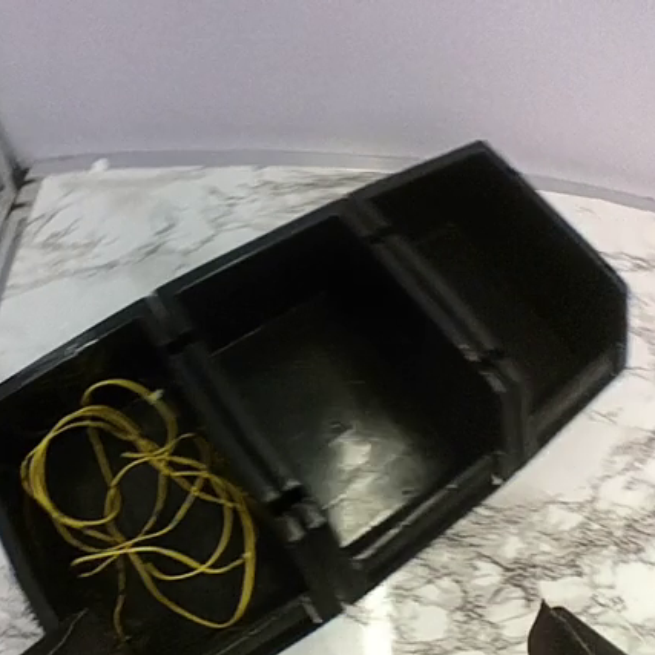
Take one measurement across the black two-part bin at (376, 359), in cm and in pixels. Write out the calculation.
True span ≈ 18.0 cm
Edge pixels: (213, 261), (401, 563)
Apparent span = √((401 − 213)² + (563 − 261)²) = 356 px
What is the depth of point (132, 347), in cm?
25.5
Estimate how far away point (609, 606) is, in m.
0.272
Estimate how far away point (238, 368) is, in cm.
31.9
